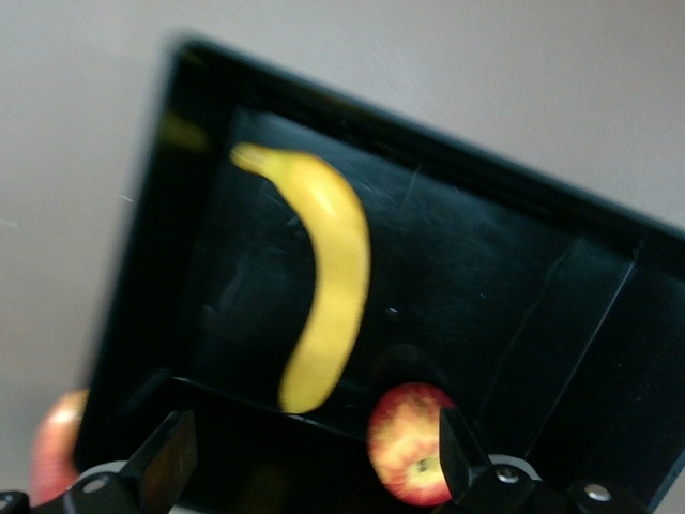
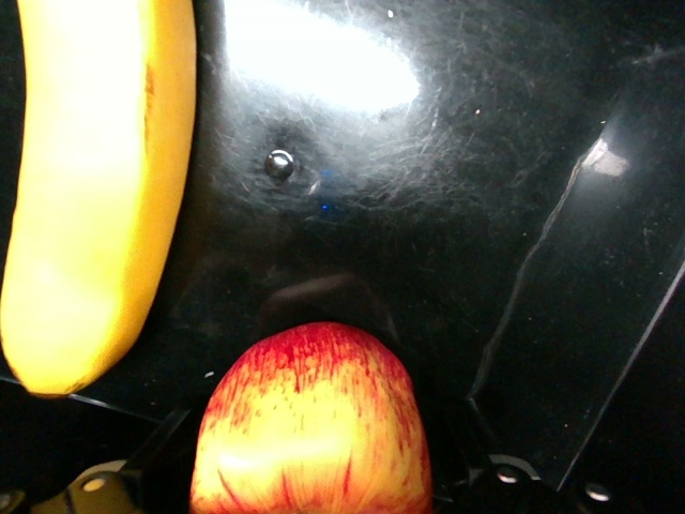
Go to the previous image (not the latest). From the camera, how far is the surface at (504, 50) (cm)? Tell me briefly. Estimated at 26.8 centimeters.
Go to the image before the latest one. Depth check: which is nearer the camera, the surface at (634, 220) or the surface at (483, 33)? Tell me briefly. Looks like the surface at (634, 220).
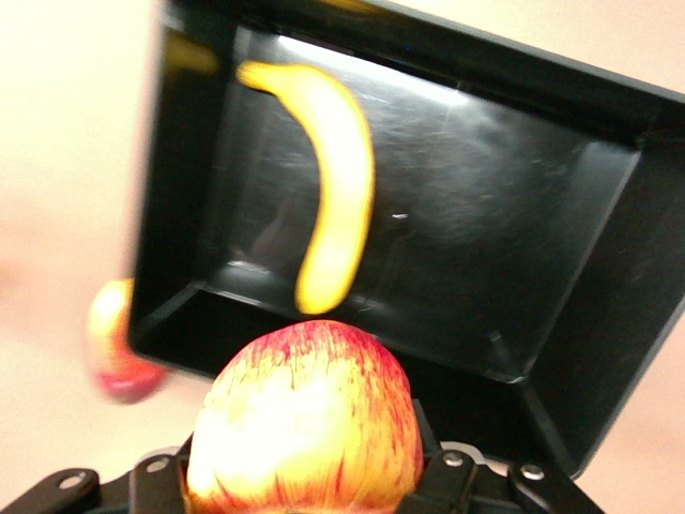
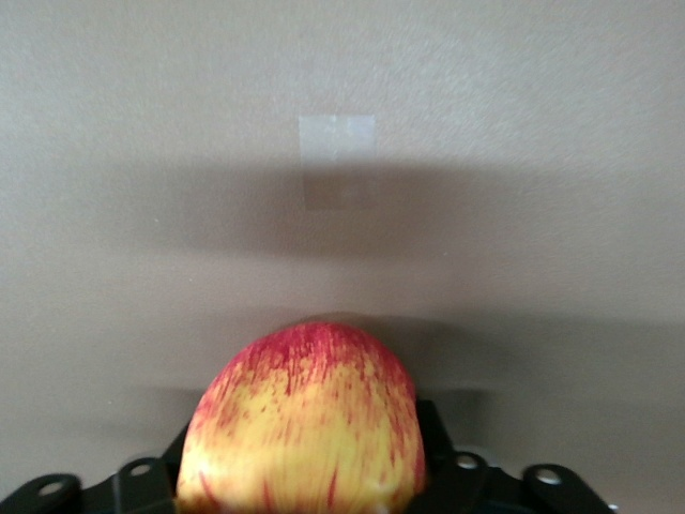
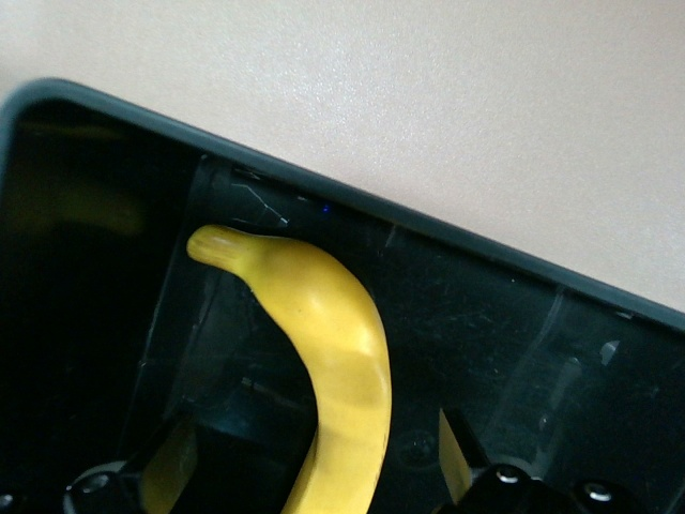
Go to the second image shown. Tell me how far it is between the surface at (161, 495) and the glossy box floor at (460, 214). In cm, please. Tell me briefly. Roughly 12.9 centimeters in a straight line.
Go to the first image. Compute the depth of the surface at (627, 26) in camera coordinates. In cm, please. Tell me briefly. Close to 26.4 centimeters.
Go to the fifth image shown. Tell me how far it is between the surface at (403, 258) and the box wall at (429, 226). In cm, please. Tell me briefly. Close to 9.0 centimeters.
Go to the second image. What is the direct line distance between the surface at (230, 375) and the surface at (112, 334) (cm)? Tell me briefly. approx 3.8 centimeters
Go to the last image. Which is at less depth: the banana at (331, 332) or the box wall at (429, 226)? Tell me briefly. Going with the box wall.
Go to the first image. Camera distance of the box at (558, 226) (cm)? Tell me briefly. 29.3 centimeters, roughly.
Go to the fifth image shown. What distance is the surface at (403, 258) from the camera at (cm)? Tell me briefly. Depth: 19.5 centimeters.
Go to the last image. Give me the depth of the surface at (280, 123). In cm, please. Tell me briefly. It's roughly 18.1 centimeters from the lens.
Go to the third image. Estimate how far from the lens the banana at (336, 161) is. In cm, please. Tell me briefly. 28.4 centimeters or so.
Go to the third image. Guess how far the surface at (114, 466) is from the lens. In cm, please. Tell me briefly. 44.4 centimeters from the camera.
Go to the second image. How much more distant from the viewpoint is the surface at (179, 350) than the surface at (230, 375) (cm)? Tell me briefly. About 2.9 centimeters.
